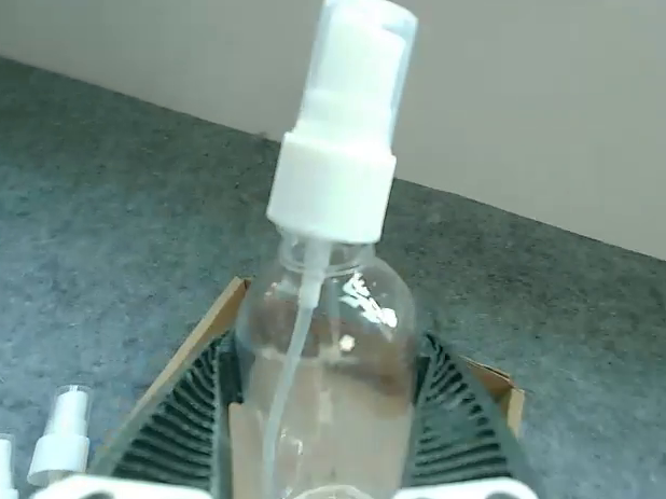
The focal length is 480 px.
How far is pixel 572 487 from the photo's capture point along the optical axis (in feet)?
0.769

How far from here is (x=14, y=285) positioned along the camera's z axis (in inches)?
11.64

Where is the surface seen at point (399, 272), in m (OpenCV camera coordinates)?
(0.044, 0.015, 0.320)

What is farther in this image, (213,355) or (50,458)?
(50,458)

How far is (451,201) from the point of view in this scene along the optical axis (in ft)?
1.212

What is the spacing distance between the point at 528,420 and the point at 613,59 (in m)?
0.204

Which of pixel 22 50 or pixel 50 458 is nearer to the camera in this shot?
pixel 50 458

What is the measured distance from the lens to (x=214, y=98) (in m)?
0.405

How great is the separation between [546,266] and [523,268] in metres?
0.017

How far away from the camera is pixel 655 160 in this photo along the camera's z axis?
29.6 centimetres

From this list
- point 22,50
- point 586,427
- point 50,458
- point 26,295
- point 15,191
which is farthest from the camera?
point 22,50

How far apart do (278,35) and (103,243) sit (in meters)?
0.185

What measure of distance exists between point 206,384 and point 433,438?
0.156 ft

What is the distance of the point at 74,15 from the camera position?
403 mm

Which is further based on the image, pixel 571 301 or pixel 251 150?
pixel 251 150

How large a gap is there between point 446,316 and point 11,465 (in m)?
0.234

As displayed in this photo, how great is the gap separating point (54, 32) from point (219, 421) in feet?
1.498

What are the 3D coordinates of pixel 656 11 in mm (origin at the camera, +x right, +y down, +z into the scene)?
(166, -122, 245)

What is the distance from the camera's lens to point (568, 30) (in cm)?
26.9

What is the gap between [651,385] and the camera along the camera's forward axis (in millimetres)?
274

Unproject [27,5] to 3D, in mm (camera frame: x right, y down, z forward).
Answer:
(-261, -208, 416)

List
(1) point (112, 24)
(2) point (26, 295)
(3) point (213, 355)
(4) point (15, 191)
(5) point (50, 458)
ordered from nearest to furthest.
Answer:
(3) point (213, 355) < (5) point (50, 458) < (2) point (26, 295) < (4) point (15, 191) < (1) point (112, 24)

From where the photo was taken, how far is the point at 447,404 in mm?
97
